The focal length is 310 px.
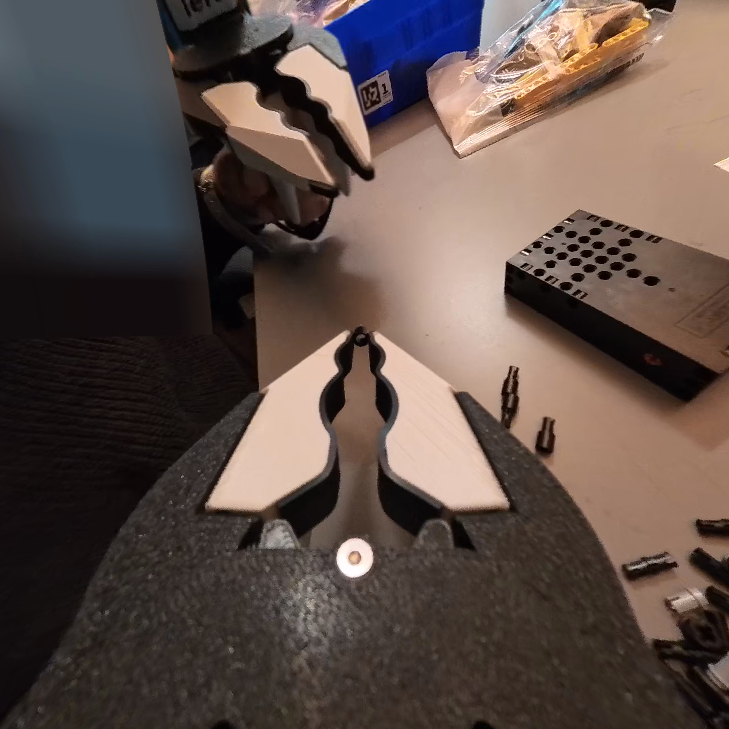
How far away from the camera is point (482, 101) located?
296mm

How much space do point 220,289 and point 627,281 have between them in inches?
15.24

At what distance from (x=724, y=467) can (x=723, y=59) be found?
1.149 feet

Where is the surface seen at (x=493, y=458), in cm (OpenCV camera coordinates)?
(3.2, 2.3, 7.5)

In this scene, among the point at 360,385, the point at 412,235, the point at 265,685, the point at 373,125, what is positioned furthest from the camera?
the point at 373,125

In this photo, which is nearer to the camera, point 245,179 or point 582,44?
point 245,179

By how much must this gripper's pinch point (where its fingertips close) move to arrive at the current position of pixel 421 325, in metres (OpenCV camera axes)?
(0.038, -0.012, 0.052)

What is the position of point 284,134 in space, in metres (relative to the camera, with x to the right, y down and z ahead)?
(-0.035, -0.100, 0.133)

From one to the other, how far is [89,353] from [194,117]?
0.417 feet

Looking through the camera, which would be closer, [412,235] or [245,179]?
[245,179]

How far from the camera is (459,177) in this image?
27.9cm

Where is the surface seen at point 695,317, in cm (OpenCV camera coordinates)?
(14.1, -2.0, 13.0)

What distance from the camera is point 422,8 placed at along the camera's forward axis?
1.054 ft

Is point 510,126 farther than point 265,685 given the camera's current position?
Yes

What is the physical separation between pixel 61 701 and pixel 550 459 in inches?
6.33

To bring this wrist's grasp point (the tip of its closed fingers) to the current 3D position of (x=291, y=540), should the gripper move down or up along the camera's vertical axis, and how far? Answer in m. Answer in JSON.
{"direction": "down", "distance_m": 0.048}

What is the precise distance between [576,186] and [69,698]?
0.322 m

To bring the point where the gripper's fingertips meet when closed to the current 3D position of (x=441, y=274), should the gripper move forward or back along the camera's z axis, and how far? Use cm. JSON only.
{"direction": "forward", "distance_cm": 7.0}

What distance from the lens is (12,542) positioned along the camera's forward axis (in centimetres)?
12.2

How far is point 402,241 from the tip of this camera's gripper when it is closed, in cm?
14.0

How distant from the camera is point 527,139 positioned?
276 mm

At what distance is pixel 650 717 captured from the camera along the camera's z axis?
3.7 cm

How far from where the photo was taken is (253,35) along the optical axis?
0.562 ft

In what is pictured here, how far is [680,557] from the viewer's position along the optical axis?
0.111 meters

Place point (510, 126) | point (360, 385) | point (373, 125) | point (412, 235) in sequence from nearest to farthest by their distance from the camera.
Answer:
point (360, 385), point (412, 235), point (510, 126), point (373, 125)

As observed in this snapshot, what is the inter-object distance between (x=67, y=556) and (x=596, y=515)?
0.749 ft

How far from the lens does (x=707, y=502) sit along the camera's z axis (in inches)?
4.61
